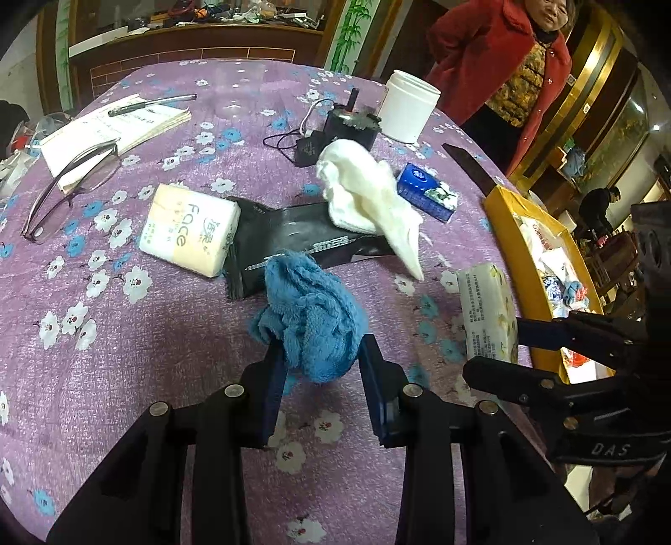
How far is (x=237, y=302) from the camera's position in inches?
6.29

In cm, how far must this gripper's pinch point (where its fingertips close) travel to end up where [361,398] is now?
5.0

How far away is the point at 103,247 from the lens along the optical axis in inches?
5.79

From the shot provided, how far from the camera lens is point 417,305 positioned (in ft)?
0.645

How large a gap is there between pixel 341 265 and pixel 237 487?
0.167 metres

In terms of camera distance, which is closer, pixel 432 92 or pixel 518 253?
pixel 518 253

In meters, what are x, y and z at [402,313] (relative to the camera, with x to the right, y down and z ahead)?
(0.060, 0.028, 0.185)

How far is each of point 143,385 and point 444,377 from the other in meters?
0.203

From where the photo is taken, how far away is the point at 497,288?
0.112m

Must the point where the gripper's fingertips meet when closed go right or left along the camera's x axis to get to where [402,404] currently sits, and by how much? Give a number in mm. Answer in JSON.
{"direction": "right", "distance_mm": 27}

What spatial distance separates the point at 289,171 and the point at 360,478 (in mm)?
262

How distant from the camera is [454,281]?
212mm

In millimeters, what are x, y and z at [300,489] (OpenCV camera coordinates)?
(-12, 118, 106)

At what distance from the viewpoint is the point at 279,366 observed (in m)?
0.100

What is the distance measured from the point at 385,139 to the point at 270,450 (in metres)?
0.405

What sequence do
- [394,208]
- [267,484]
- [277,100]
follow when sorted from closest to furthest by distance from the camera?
[267,484], [394,208], [277,100]

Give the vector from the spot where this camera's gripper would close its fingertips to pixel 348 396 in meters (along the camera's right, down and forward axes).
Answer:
(0.016, 0.039, 0.014)

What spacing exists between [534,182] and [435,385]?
256.9cm

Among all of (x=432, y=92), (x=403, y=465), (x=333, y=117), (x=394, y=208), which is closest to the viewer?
(x=403, y=465)

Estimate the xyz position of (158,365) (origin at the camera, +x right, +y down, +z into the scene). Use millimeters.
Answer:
(-96, 53, 123)

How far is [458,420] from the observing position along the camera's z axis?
6.5cm

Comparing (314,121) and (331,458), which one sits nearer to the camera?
(331,458)

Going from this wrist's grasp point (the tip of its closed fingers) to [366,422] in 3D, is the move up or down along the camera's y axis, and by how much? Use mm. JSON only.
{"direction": "down", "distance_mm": 55}

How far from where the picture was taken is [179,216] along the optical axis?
14.4cm

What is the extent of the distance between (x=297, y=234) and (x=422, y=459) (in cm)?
13.8

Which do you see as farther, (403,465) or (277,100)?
(277,100)

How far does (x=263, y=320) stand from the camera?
112 millimetres
